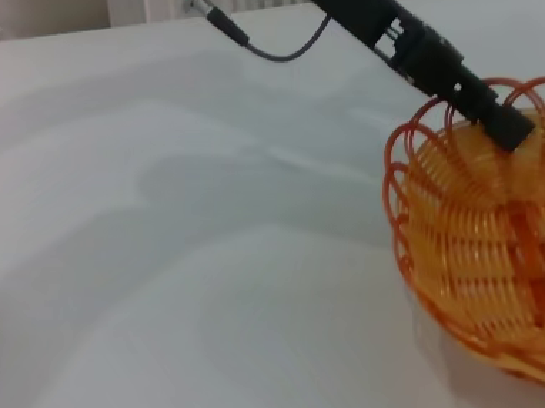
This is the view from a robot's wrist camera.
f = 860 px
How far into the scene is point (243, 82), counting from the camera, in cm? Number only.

64.6

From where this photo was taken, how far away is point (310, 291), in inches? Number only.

16.7

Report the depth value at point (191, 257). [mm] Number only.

454

